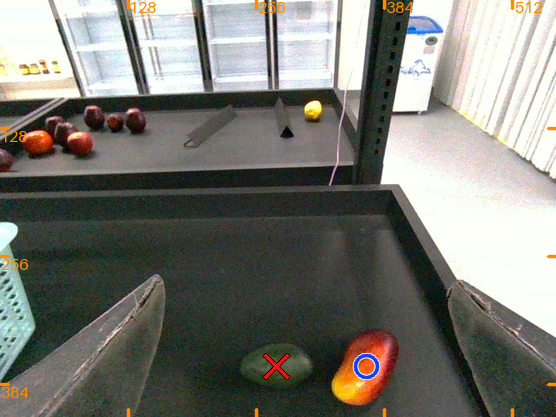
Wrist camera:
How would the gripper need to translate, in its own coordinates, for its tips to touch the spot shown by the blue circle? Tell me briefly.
Looks like 107mm right, 332mm down and 215mm forward.

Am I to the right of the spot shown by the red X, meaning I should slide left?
Yes

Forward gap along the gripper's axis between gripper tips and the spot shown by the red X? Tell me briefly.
223mm more.

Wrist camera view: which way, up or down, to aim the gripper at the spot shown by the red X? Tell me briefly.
Down, in the camera frame.

